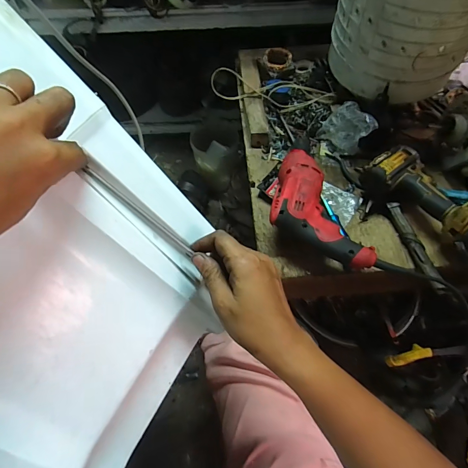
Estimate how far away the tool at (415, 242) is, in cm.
56.5
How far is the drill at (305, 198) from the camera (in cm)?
57.7
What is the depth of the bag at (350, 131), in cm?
66.3
